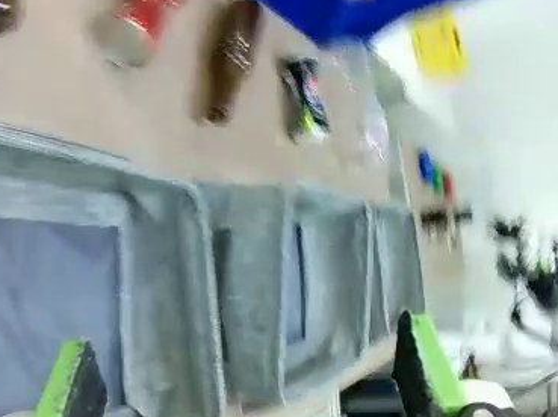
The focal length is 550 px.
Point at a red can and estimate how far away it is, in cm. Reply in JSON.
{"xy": [138, 23], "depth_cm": 47.6}
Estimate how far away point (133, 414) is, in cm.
44.1
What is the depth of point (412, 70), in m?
1.977
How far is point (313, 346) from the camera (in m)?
0.734
